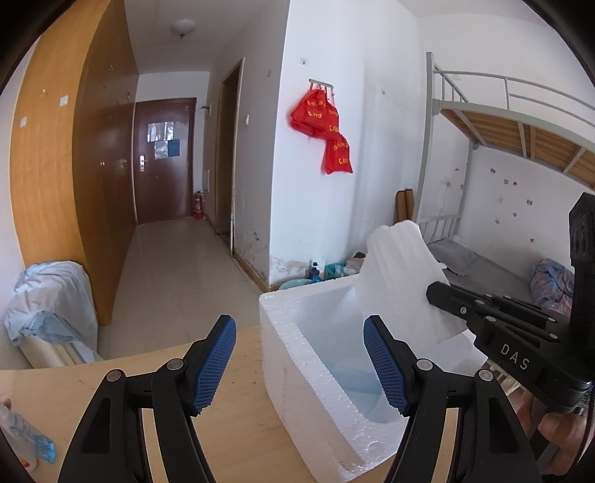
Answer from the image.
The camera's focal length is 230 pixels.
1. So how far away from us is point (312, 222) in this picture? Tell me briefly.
Seen from the camera, point (312, 222) lies at a depth of 165 cm.
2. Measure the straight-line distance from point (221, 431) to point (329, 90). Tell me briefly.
Point (329, 90) lies at a distance from point (221, 431) of about 174 cm.
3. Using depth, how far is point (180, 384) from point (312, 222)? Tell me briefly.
Point (312, 222) lies at a distance from point (180, 384) of about 162 cm.
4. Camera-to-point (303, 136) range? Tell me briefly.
The z-distance from the camera to point (303, 136) is 132 cm.
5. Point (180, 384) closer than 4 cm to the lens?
No.
